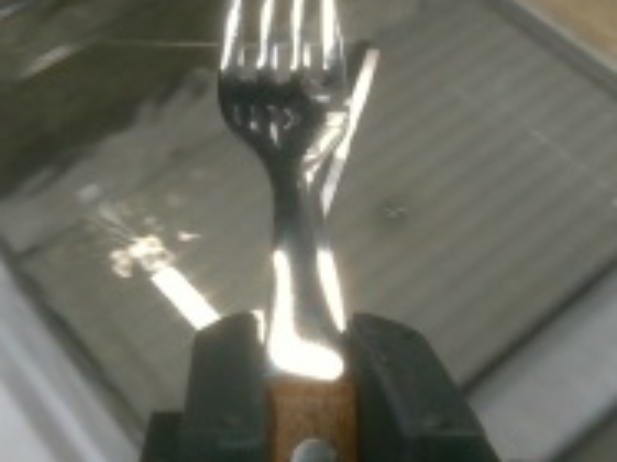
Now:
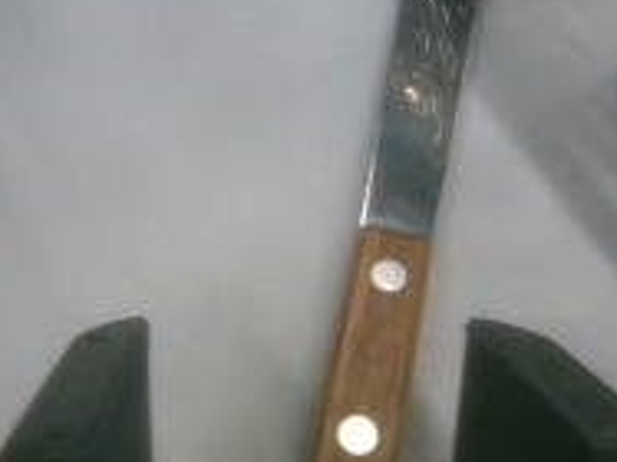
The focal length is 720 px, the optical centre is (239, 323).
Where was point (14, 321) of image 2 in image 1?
out of view
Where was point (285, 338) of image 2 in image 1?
out of view
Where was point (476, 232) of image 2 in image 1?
out of view
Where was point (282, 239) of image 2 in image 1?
out of view
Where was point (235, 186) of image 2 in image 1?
out of view
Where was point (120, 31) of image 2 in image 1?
out of view
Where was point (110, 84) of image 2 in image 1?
out of view
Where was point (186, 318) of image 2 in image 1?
out of view
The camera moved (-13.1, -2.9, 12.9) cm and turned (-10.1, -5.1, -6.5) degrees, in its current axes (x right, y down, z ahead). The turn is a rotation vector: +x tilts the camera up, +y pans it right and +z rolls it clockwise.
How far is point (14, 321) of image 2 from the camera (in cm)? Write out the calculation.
Match in image 1: out of view, so can't triangulate
Depth by eye ~ 13.2 cm
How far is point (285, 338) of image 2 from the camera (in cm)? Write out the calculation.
Match in image 1: out of view, so can't triangulate
Depth by eye ~ 12.8 cm
